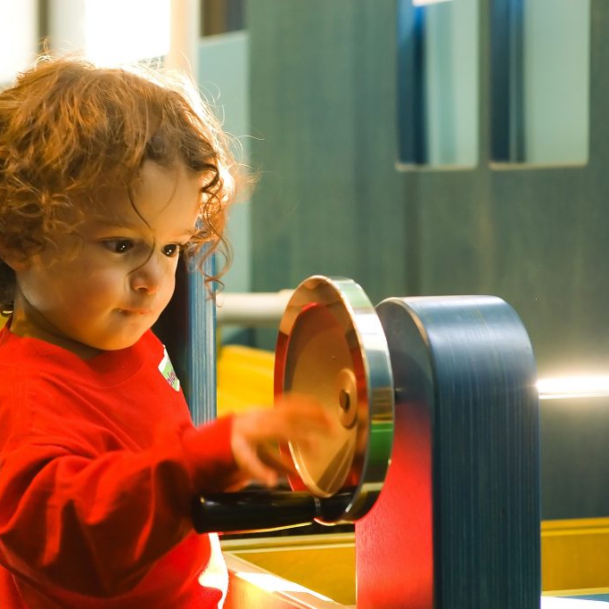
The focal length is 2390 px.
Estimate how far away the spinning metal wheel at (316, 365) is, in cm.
180.1
